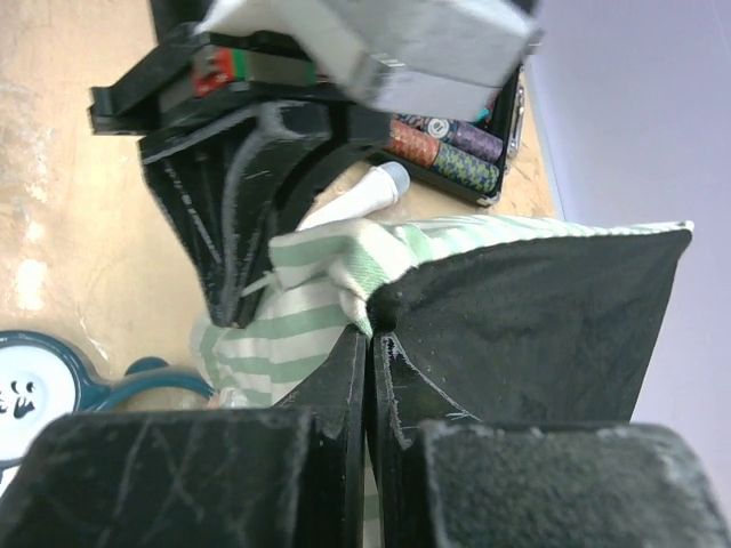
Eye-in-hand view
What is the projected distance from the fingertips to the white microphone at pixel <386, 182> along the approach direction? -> ~13.1in.
